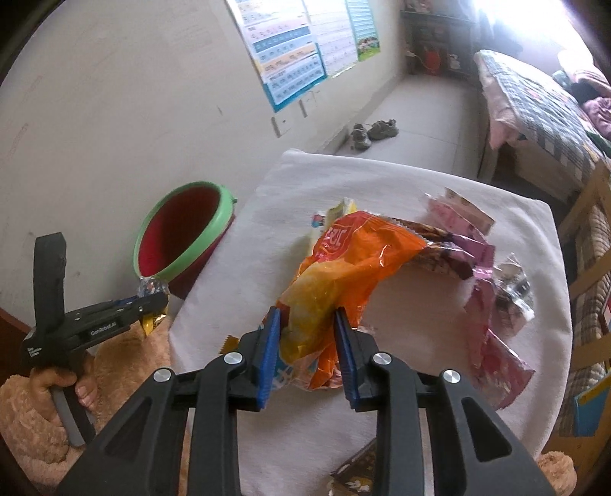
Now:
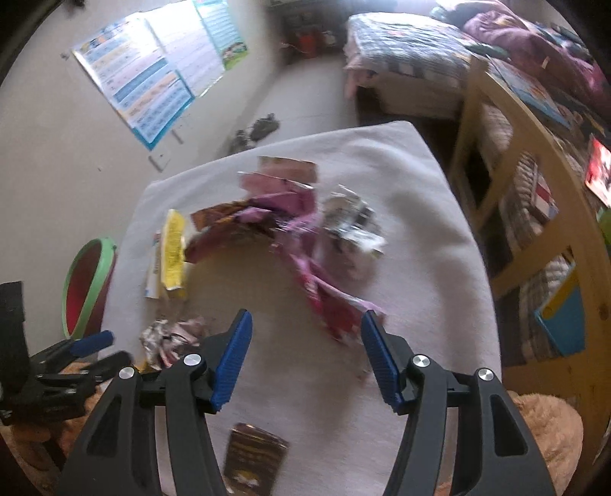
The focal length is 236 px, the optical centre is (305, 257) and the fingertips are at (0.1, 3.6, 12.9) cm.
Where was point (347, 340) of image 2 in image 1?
[489, 382]
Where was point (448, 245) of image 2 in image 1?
[558, 328]
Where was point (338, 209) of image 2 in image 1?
[512, 275]
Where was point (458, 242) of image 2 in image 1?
[564, 328]
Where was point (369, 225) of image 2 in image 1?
[526, 297]
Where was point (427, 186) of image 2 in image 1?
[557, 275]
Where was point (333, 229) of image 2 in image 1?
[507, 291]
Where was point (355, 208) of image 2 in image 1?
[519, 278]
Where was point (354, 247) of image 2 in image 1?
[520, 313]
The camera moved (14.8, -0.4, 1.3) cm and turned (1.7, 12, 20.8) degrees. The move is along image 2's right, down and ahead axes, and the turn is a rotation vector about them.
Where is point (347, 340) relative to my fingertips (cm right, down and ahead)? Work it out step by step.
Same point in image 1: (489, 382)
Lens distortion: too large to triangulate
Estimated depth ≈ 18.3 cm
Right of the camera ≈ 3.5 cm
Down from the camera ≈ 6.8 cm
From the fingertips = (right, down, depth) - fingertips = (3.5, 6.8, 18.3) - (0.1, 3.6, 12.9) = (3.4, 3.2, 5.4) cm
Would the fingertips close on that exact spot? no
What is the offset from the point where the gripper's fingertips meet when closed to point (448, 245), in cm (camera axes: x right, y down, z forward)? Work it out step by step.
Same point in image 1: (558, 328)
Lens distortion: too large to triangulate
Estimated depth ≈ 19.2 cm
Right of the camera ≈ 13.5 cm
Down from the camera ≈ -1.2 cm
From the fingertips = (right, down, depth) - fingertips = (13.5, -1.2, 19.2) - (0.1, 3.6, 12.9) = (13.4, -4.8, 6.3) cm
Would the fingertips close on that exact spot? no
